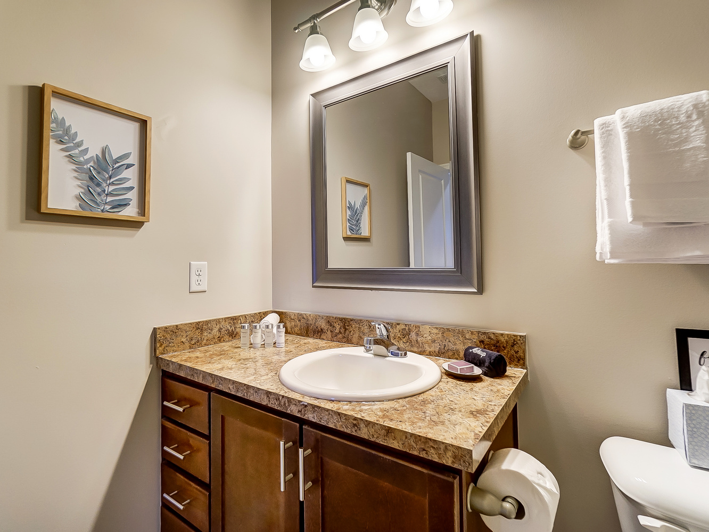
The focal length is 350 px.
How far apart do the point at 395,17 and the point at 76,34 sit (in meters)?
1.02

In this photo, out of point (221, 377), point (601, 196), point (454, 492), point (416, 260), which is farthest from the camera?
point (416, 260)

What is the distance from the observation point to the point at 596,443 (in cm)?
90

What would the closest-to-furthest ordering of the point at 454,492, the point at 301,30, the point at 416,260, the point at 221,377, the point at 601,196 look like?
the point at 454,492
the point at 601,196
the point at 221,377
the point at 416,260
the point at 301,30

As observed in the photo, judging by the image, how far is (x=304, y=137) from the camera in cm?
150

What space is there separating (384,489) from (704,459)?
0.63 m

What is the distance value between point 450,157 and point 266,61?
1055 mm

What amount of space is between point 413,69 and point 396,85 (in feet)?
0.26

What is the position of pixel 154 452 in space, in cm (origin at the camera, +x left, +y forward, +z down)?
(68, 117, 64)

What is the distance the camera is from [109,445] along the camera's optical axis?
1055 millimetres

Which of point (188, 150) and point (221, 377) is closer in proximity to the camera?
point (221, 377)

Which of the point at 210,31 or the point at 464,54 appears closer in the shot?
the point at 464,54

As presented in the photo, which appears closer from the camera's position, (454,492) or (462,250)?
(454,492)

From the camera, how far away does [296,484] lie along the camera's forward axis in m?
0.80

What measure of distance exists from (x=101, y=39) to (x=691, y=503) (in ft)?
5.99

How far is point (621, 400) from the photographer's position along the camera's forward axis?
0.87 metres

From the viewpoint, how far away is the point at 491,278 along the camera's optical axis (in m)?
1.06

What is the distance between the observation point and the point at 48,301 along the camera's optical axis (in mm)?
939

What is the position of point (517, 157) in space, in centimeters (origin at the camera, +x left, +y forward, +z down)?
(-48, 102, -32)

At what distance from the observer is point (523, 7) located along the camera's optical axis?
3.34 feet

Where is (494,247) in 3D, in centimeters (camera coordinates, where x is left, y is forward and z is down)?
(-43, 106, -6)

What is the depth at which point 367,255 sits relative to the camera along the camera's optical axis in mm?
1324

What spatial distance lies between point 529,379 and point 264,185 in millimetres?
1285
